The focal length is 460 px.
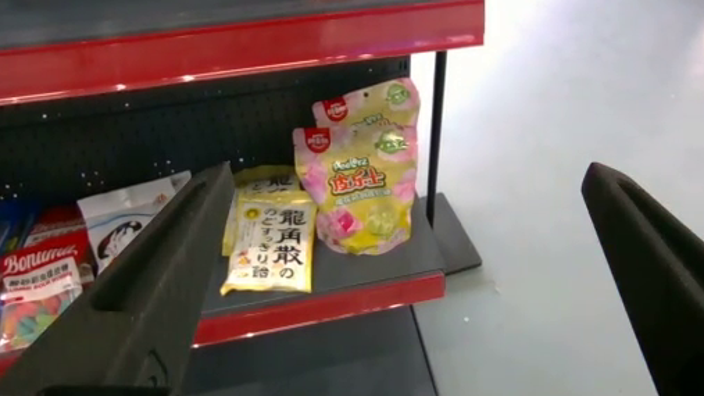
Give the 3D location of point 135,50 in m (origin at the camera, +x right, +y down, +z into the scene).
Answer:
(-0.167, -0.114, 0.358)

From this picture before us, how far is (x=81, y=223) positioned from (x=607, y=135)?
1731 millimetres

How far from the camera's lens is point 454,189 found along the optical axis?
4.968ft

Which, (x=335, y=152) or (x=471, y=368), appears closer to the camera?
(x=335, y=152)

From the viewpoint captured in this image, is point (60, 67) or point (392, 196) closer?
point (60, 67)

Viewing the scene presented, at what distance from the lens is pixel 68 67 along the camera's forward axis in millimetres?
357

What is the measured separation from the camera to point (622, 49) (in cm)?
205.9

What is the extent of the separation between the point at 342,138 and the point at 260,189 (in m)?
0.231

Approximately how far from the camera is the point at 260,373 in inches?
39.22

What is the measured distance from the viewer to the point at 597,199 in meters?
0.113

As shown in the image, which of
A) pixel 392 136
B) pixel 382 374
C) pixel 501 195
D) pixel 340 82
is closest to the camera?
pixel 392 136

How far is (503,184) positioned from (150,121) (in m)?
1.152

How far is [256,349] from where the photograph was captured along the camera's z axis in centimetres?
103.0

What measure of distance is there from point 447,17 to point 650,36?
7.575 feet

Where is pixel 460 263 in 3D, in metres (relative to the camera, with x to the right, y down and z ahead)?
(0.308, 0.185, 1.284)

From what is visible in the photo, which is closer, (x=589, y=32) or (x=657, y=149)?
(x=657, y=149)

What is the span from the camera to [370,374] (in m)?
0.978

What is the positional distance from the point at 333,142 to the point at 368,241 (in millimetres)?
164

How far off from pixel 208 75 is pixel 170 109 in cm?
41.0

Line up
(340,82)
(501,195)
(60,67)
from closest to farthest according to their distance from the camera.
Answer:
(60,67) → (340,82) → (501,195)

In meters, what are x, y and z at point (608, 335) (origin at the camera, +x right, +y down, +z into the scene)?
(0.672, 0.360, 1.166)

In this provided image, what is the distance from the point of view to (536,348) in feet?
3.740

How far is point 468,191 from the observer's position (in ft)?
4.956
